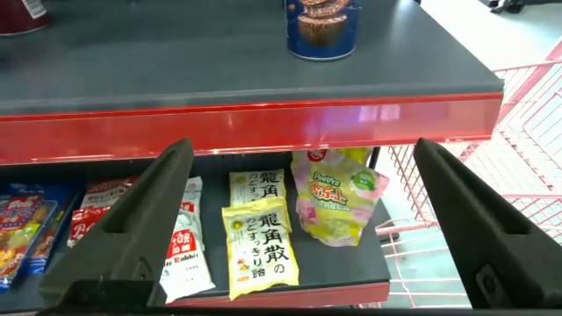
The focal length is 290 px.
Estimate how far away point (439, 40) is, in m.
0.29
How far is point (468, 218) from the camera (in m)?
0.09
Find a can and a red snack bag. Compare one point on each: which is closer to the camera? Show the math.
Can: pixel (322, 20), depth ≈ 24.3 cm
Red snack bag: pixel (104, 192), depth ≈ 57.6 cm
Comparison: 24.3 < 57.6
Answer: can
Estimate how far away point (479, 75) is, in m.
0.24
